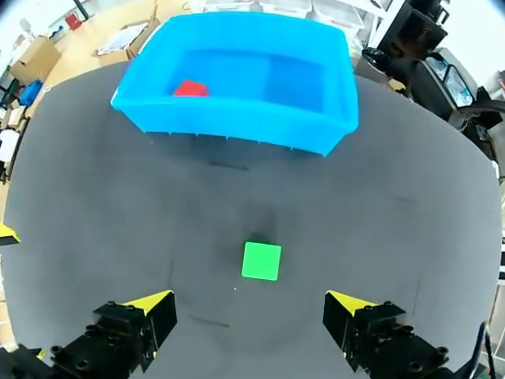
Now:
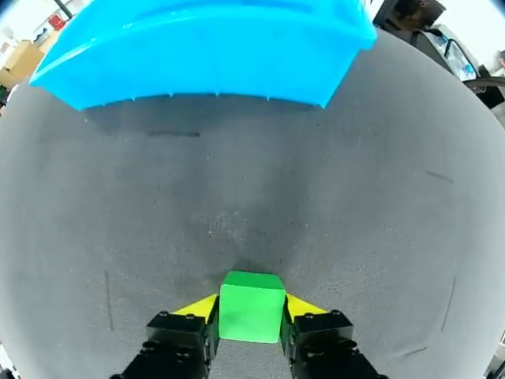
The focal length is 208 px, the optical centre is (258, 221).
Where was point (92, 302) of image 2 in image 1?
[147, 281]
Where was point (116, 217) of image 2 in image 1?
[182, 218]
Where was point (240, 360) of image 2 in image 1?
[262, 321]
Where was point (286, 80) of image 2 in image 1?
[304, 140]
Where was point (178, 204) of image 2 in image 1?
[231, 213]
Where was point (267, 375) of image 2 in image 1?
[280, 334]
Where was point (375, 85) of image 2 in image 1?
[363, 137]
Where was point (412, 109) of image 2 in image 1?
[390, 153]
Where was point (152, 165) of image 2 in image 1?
[212, 185]
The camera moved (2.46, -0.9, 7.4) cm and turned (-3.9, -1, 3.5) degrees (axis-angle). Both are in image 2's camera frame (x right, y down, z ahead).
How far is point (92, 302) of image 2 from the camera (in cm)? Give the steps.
Match in image 1: (147, 281)
Lens distortion: too large to triangulate
Depth ≈ 11.4 cm
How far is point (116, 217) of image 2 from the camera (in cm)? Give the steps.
Match in image 1: (182, 218)
Lens distortion: too large to triangulate
Depth ≈ 11.5 cm
